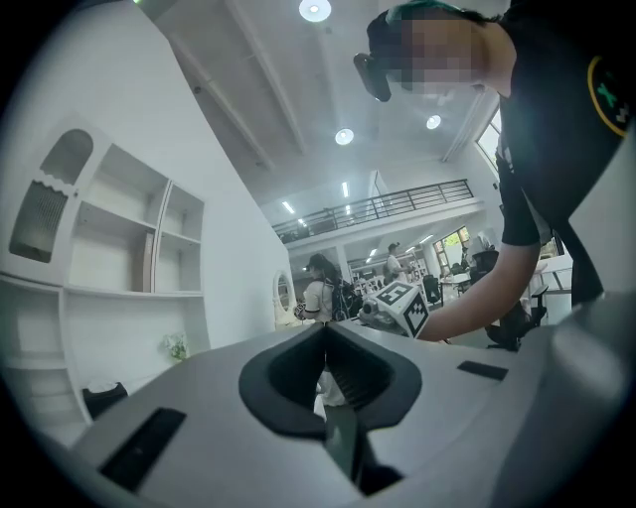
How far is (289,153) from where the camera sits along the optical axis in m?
4.80

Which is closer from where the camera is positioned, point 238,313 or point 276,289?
point 238,313

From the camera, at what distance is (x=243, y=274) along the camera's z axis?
153.3 cm

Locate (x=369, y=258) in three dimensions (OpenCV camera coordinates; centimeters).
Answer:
(188.5, 30.0, 533.6)

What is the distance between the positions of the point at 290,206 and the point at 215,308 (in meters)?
5.21

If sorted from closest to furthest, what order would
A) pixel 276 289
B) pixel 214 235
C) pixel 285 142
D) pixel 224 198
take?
pixel 214 235 → pixel 224 198 → pixel 276 289 → pixel 285 142

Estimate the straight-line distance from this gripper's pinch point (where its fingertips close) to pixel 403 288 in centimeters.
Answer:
18.9

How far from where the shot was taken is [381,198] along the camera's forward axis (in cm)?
511.3

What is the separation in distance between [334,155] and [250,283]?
5193 millimetres

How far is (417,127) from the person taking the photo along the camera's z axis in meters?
3.90

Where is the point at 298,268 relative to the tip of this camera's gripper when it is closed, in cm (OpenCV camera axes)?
(-69.7, 59.0, 515.0)

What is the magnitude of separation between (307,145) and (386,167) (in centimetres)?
312.7

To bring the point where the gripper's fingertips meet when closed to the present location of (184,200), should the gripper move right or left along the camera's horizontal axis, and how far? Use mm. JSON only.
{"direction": "left", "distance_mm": 902}

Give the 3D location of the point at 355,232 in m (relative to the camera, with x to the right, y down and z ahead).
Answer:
(1.197, -0.571, 4.703)

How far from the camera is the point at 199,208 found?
870 millimetres

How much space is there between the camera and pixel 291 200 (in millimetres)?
5660

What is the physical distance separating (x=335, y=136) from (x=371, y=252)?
4351 mm

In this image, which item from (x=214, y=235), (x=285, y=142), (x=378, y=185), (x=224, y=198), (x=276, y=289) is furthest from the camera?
(x=378, y=185)

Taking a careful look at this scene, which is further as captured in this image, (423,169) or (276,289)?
(423,169)

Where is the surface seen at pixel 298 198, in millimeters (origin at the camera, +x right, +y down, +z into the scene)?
(-755, -2013, 5629)

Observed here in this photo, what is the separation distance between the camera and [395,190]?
5.04m

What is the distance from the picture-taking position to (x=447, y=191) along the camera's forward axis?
4.24m

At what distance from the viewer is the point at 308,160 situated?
16.250 ft

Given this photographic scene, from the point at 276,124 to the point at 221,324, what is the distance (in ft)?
18.90

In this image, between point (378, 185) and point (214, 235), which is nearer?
point (214, 235)

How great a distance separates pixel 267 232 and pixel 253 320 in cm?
146.9

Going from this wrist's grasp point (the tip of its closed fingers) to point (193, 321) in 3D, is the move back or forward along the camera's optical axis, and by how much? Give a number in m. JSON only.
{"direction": "forward", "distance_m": 0.588}
